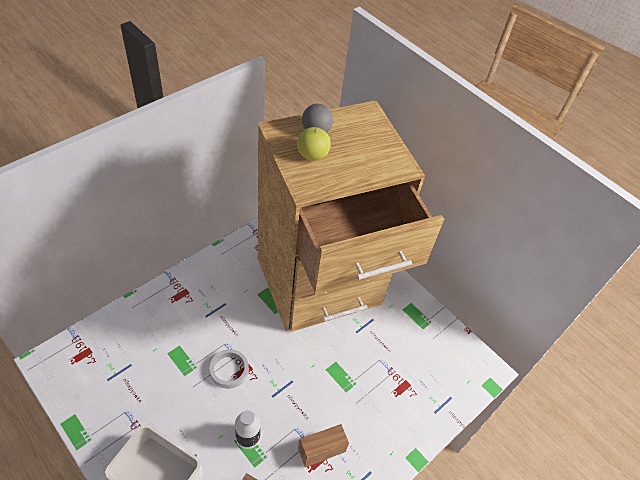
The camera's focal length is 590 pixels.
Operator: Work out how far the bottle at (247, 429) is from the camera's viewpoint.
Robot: 1.26 m
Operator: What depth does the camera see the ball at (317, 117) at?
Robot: 1.20 m
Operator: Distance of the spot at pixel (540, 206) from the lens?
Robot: 1.29 m
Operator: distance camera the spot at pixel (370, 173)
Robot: 1.20 m
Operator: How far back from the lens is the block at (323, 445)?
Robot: 1.29 m
